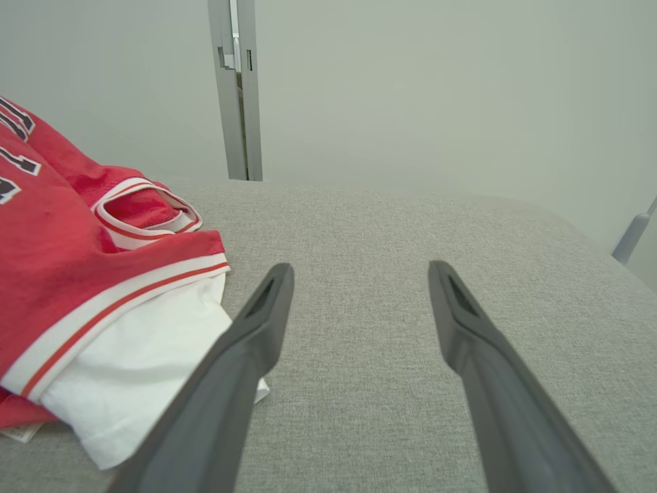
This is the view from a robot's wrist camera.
I want the one farther from the camera, the white sleeve seen at [137, 370] or pixel [400, 219]. Tell me briefly. -> pixel [400, 219]
At what distance from the camera does pixel [363, 335] appear? (Unit: mm) Roughly is fine. Tell me briefly. -> Roughly 239mm.
How far away does pixel [608, 428] sit from the point where this was shot? (Unit: mm) Roughly is fine. Tell me briefly. -> Looks like 196mm.
Which is closest to the camera between pixel [603, 109] and pixel [299, 350]? Answer in a sentence. -> Pixel [299, 350] is in front.
Estimate depth: pixel [25, 476]. (Unit: mm) Roughly is fine. Answer in a sentence. -> Its depth is about 163mm.
From the camera's point of view, is pixel [419, 75] more than 900mm away? -> No.
